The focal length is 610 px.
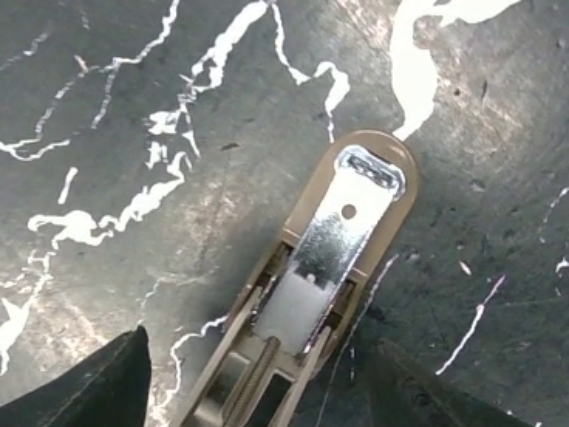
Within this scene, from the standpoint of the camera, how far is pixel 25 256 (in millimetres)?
180

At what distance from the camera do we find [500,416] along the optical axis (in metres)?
0.094

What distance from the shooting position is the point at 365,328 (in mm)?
172

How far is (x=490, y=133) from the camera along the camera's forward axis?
0.549 feet

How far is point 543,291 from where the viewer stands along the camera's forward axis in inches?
6.57

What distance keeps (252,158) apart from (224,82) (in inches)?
0.88

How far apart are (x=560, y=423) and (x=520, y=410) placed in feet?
0.038

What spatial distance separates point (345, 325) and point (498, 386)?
4.8 cm

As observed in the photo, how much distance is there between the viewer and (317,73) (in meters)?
0.171

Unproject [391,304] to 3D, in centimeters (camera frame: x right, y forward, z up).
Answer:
(3.0, 17.1, -2.6)

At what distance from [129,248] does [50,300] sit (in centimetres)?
3.0

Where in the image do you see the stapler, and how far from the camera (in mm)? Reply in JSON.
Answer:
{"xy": [314, 305], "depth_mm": 157}

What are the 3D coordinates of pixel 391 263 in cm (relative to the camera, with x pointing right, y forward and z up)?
(3.0, 17.1, -1.4)

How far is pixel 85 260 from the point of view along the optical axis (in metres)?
0.178

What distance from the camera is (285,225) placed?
17.1 cm
